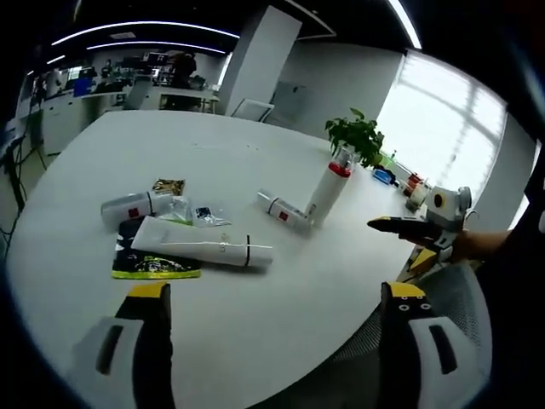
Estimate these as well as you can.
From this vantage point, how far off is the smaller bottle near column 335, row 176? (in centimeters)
About 30.7 centimeters.

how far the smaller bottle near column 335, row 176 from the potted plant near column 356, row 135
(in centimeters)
About 72.0 centimeters.

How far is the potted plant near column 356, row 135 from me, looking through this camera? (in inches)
About 33.9 inches.

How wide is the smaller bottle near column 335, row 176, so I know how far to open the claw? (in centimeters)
About 4.3 centimeters.

